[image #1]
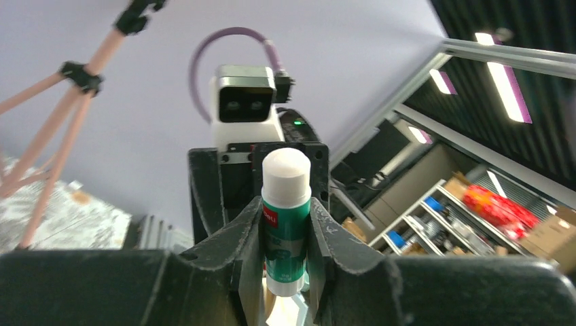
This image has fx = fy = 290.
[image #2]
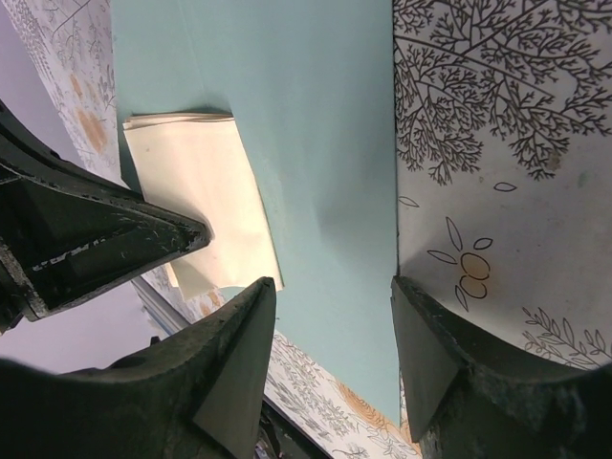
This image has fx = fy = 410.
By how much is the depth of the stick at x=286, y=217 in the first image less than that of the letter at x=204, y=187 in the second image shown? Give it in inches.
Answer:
3.8 inches.
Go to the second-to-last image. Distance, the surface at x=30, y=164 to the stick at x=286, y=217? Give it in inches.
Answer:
24.0 inches.
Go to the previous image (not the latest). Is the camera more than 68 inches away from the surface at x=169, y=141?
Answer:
No.
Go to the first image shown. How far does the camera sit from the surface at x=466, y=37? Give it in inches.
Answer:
109.6 inches.
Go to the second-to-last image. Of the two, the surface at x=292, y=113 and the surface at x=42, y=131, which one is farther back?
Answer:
The surface at x=42, y=131.
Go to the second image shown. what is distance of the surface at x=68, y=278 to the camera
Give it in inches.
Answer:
8.1 inches.
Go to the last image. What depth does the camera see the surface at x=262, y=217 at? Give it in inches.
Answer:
8.0 inches.
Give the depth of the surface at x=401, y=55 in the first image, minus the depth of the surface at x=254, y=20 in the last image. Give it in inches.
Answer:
26.4 inches.
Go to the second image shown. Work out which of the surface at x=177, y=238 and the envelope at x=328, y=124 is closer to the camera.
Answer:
The envelope at x=328, y=124.
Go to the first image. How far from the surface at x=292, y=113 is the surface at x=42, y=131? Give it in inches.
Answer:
17.8 inches.
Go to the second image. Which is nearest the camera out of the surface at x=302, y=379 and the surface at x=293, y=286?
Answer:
The surface at x=293, y=286.
